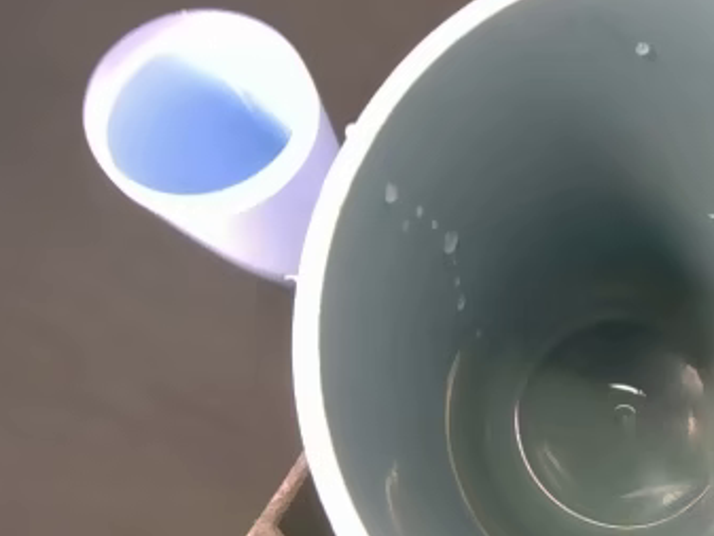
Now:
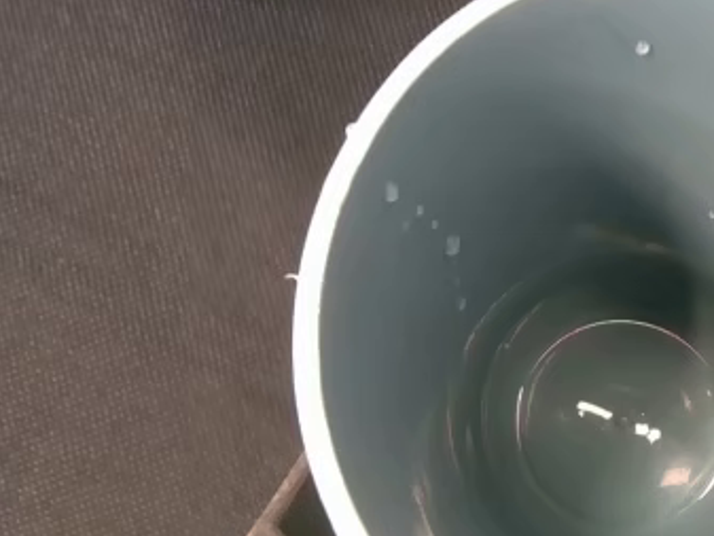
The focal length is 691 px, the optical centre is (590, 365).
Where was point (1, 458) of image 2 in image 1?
out of view
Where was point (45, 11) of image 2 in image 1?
[190, 297]
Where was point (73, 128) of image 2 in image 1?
[203, 361]
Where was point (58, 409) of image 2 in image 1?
[190, 519]
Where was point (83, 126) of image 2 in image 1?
[209, 360]
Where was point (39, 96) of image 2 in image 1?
[184, 343]
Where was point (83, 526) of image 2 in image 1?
out of view
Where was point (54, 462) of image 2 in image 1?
out of view
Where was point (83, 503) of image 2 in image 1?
out of view
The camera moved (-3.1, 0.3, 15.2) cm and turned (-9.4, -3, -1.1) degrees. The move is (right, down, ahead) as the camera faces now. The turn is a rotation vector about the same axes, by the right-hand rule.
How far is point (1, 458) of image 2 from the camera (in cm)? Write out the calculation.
In image 1: out of view, so can't triangulate
Estimated depth: about 16.7 cm
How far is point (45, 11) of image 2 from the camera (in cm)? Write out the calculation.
In image 1: (190, 297)
Lens distortion: too large to triangulate
Estimated depth: about 18.2 cm
